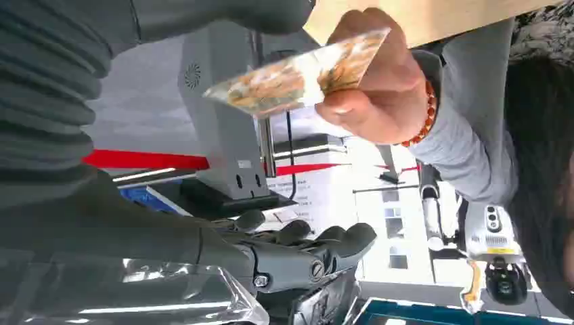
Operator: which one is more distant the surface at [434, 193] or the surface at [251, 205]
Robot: the surface at [434, 193]
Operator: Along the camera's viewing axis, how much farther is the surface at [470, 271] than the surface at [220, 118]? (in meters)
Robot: 0.503 m
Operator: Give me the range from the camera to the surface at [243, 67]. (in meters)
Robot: 1.176 m
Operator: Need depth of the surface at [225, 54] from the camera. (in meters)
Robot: 1.106 m
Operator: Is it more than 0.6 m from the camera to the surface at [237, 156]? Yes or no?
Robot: yes
